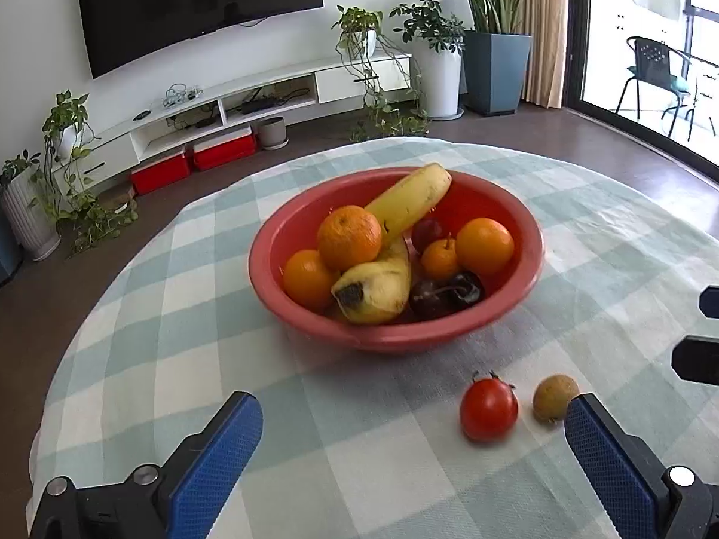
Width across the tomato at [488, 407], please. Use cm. 3.1
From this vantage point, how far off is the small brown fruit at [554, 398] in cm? 18.3
